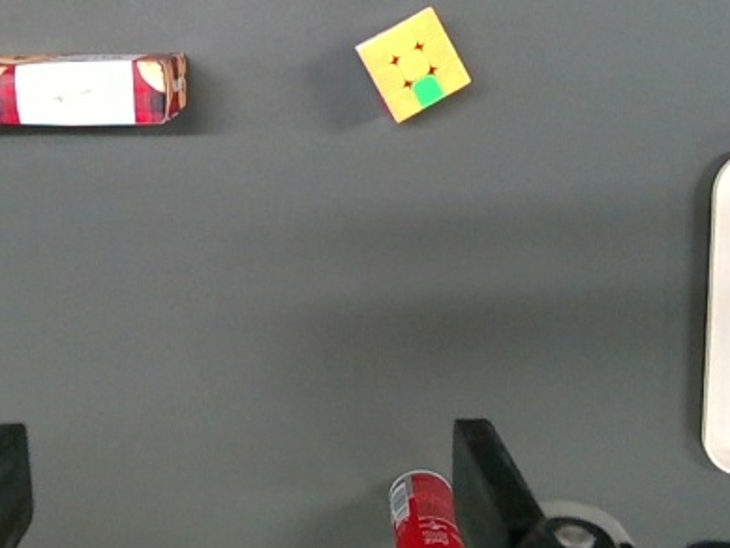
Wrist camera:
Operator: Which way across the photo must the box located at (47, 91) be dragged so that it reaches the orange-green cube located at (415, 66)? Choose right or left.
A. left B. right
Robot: B
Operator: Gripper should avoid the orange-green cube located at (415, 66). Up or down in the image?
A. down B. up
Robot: A
